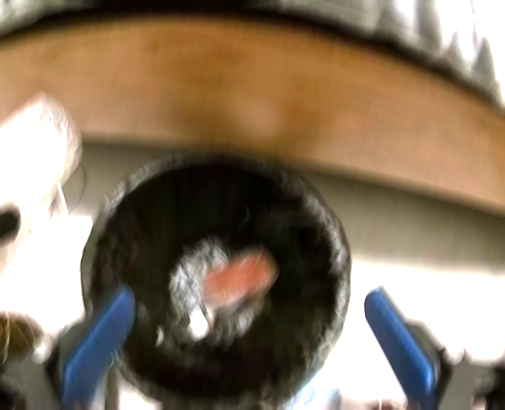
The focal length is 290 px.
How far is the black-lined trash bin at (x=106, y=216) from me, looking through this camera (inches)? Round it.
approx. 11 inches
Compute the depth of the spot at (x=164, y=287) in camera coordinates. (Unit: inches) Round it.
approx. 17 inches
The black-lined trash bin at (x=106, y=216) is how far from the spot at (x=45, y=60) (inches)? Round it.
approx. 7 inches
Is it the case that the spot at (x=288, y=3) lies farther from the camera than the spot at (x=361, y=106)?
no
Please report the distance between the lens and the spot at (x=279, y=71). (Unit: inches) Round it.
approx. 7 inches
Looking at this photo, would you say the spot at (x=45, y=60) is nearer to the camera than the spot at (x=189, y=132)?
yes
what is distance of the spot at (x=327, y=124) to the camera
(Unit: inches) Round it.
approx. 9 inches
